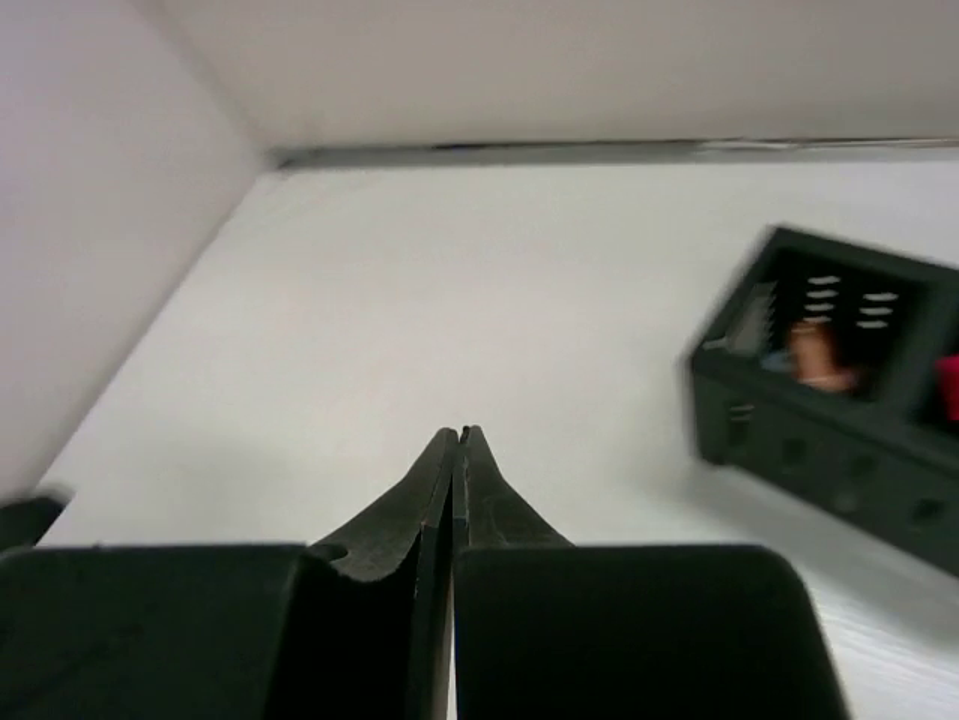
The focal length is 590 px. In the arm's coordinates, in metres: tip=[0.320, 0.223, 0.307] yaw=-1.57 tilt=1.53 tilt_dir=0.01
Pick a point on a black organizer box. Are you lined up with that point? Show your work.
Black organizer box: at (866, 453)
Going straight down, the gripper lands at: (640, 659)
Gap right in the image: about 0.129 m
Gap up in the image: about 0.053 m
Image right, in the arm's axes = (cos(yaw), sin(yaw)) = (cos(-1.57), sin(-1.57)) = (0.001, -1.000)
Image up, in the arm's axes = (-sin(yaw), cos(yaw)) = (1.000, 0.001)
Move = gap right * image right + gap up * image up = 0.129 * (0.001, -1.000) + 0.053 * (1.000, 0.001) = (0.053, -0.129) m
Target = tip + move = (0.320, 0.223) + (0.053, -0.129) = (0.373, 0.094) m
Length of the move = sqrt(0.053^2 + (-0.129)^2) = 0.139 m
Lined up (within 0.02 m)? 0.139 >= 0.02, so no
